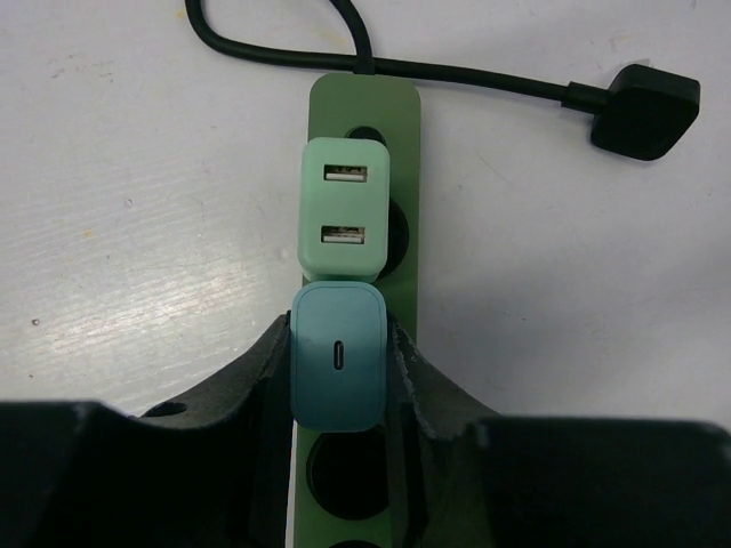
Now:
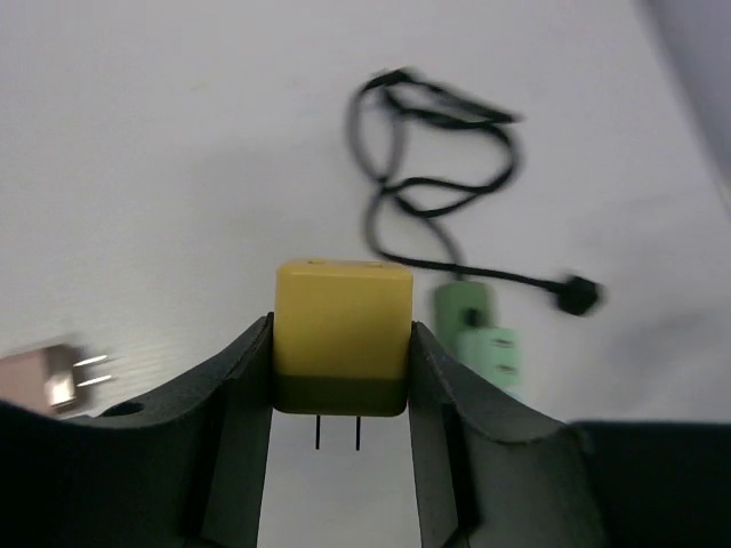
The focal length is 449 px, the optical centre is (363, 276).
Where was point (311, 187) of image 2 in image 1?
out of view
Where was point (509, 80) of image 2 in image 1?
out of view
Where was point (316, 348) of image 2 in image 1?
moved
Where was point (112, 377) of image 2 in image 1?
out of view
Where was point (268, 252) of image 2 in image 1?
out of view
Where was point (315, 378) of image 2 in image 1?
moved
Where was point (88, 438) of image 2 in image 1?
on the gripper
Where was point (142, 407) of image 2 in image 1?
on the gripper
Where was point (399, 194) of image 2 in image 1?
out of view
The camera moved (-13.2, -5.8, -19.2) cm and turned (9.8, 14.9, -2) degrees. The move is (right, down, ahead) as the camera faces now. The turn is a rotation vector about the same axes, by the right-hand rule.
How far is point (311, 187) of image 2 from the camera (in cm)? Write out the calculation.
Match in image 1: out of view, so can't triangulate
Estimated depth ~ 37.1 cm
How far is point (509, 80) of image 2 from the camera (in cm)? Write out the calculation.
Match in image 1: out of view, so can't triangulate
Estimated depth ~ 47.8 cm
